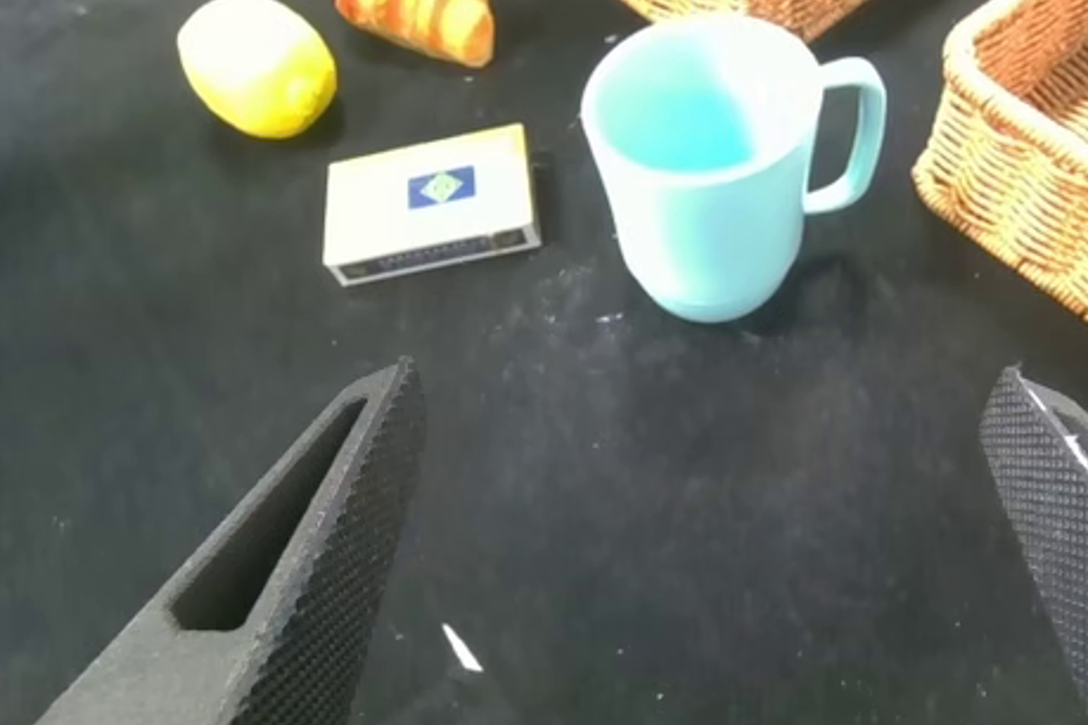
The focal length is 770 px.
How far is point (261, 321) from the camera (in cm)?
35.8
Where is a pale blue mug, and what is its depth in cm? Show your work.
Position in the image: (702, 98)
Edges: (621, 250), (805, 46)
Span in the image = √((805 − 621)² + (250 − 46)²) = 275 px
Actual span ≈ 9.6 cm
Depth = focal length × actual span ÷ span in the image = 770 × 9.6 ÷ 275 = 26.9 cm
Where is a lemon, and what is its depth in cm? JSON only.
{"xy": [259, 65], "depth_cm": 36.9}
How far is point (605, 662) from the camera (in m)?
0.275
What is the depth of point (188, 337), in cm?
35.9
